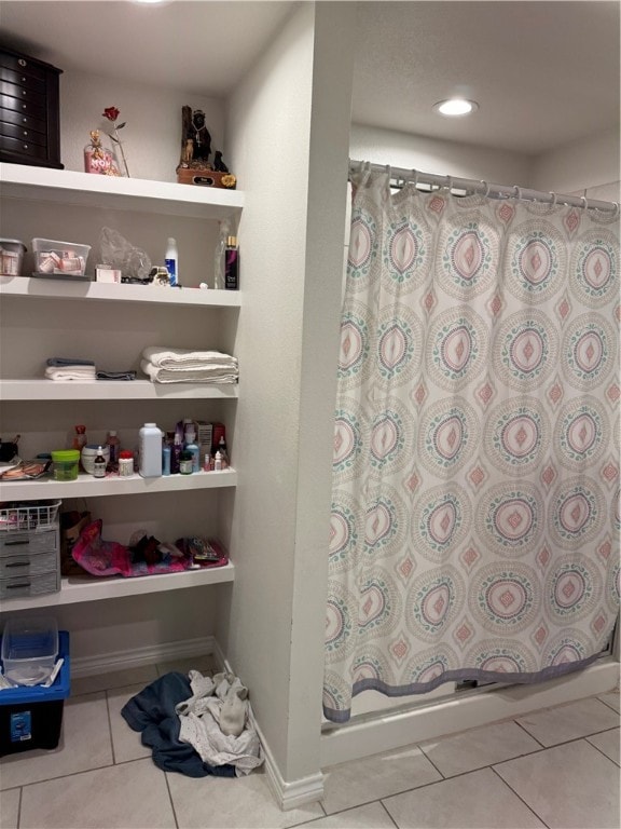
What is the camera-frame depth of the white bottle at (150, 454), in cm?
209.2
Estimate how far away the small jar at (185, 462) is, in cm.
216.4
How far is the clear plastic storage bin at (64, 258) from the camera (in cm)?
191.6
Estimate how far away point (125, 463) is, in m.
2.09
